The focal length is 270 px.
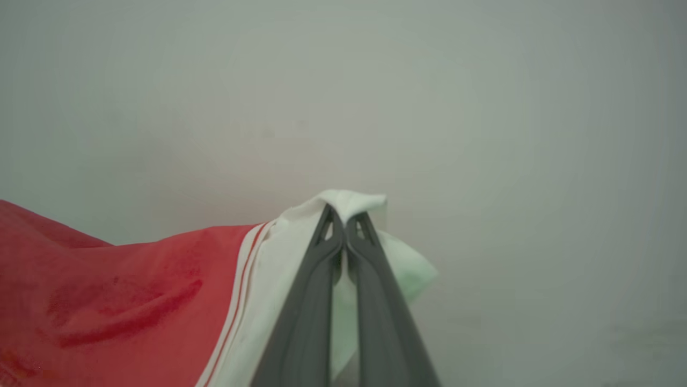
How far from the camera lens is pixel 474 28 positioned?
0.228 meters

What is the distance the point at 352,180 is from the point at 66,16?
1.431 ft

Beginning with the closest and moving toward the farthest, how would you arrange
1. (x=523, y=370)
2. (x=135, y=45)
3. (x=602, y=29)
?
(x=602, y=29) → (x=135, y=45) → (x=523, y=370)

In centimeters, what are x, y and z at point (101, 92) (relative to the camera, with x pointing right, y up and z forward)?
(-33.7, 13.6, 35.1)

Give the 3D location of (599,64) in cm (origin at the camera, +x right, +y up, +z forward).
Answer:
(22.0, 10.8, 21.4)

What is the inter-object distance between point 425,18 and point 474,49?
0.053 metres

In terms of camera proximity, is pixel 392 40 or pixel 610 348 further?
pixel 610 348

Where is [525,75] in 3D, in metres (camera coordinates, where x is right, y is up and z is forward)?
(0.164, 0.103, 0.231)

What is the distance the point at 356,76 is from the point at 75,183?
0.525m

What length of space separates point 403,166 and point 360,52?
12.5 centimetres

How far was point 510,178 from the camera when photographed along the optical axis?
0.881 ft

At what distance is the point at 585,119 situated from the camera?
0.759 feet

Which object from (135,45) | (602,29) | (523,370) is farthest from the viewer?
(523,370)

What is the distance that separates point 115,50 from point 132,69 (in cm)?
3.3

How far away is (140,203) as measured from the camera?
0.418 m

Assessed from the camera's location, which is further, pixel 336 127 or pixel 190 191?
pixel 190 191

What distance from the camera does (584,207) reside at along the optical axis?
260 millimetres

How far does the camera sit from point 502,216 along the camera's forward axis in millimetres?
286

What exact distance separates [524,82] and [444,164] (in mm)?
101

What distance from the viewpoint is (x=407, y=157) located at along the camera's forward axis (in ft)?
0.940

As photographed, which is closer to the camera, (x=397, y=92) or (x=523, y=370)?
(x=397, y=92)

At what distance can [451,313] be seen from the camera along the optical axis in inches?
14.18

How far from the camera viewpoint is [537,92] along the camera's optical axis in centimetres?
23.4
